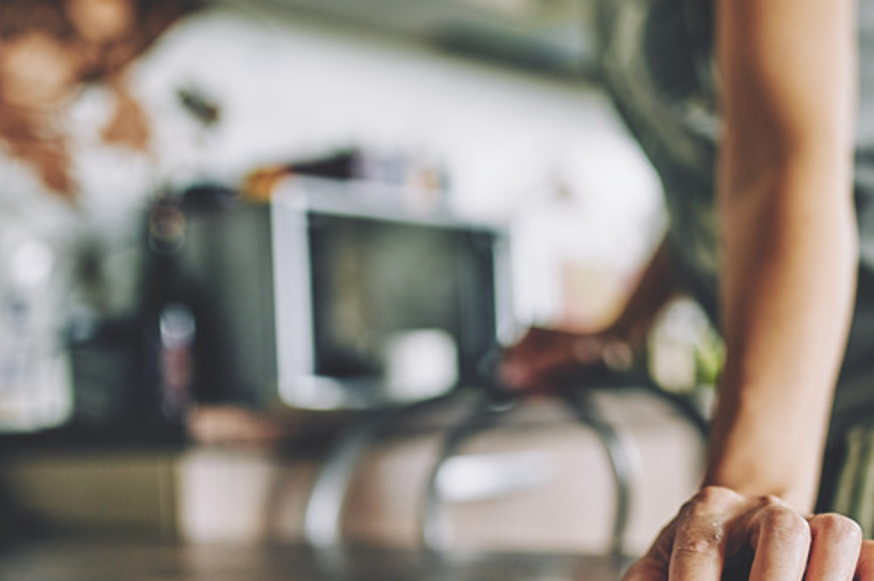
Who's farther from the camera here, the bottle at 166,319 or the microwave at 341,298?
the microwave
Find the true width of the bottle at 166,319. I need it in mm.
65 mm
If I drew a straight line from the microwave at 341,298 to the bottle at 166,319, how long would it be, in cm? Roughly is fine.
45 cm
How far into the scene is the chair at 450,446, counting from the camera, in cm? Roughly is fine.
163 cm
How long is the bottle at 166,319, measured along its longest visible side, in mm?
265 mm
